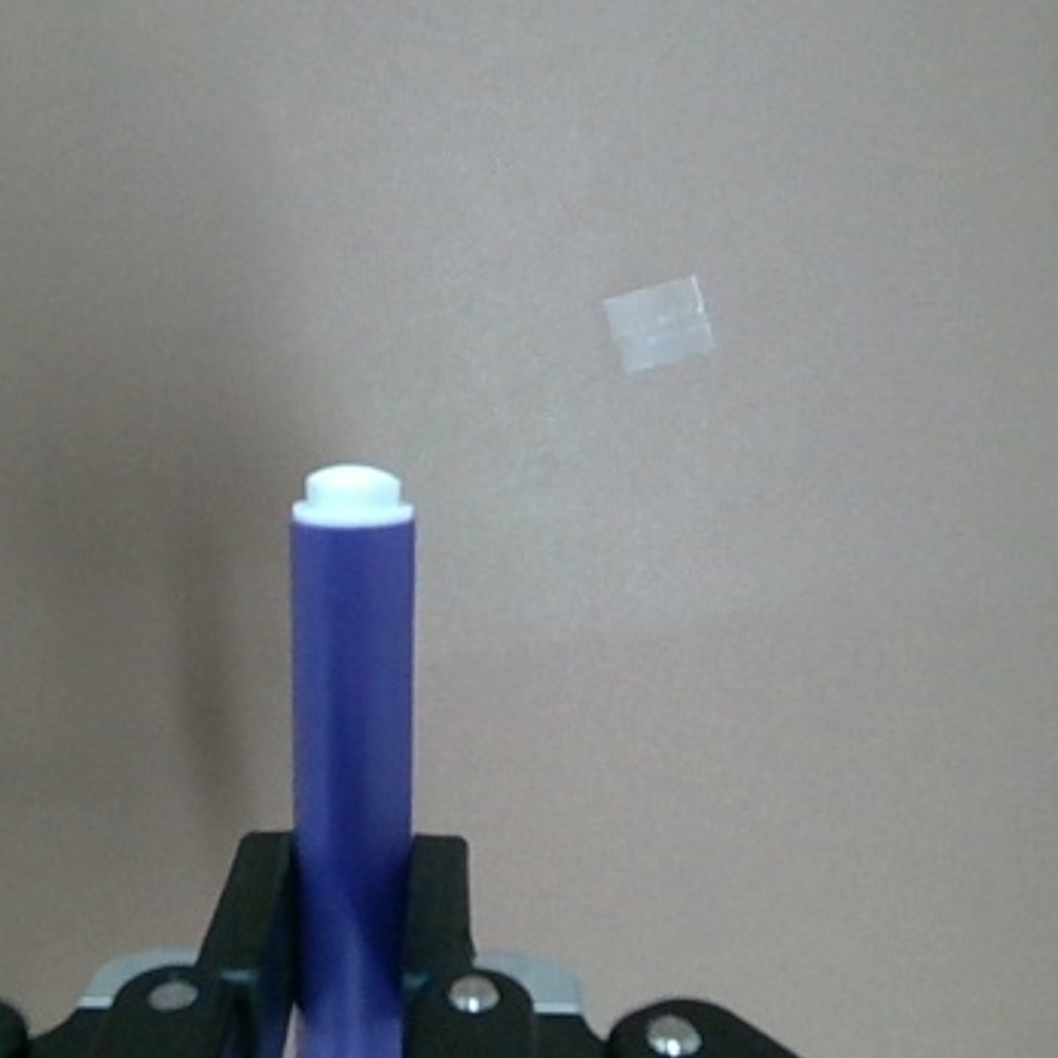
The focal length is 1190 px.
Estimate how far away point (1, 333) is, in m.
0.351
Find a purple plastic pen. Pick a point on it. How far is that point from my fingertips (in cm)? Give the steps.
Where the fingertips would meet: pixel (350, 908), depth ≈ 16.4 cm
Purple plastic pen: pixel (349, 522), depth ≈ 14.6 cm
Forward = object depth − fingertip depth = 14.6 − 16.4 = -1.8 cm
Right of the fingertips ≈ 0.1 cm
Down from the fingertips ≈ -5.5 cm
Straight-line distance = √(forward² + right² + down²) = √((-1.8)² + 0.1² + (-5.5)²) = 5.8 cm
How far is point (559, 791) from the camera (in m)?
0.367
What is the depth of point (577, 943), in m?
0.370
